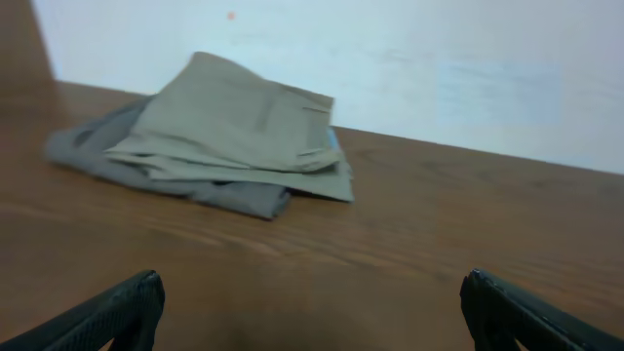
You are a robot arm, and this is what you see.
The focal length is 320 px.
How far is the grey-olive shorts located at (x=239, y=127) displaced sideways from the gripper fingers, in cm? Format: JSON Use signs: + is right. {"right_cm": -11.0}
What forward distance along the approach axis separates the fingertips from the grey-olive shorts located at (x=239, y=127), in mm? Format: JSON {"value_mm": 378}
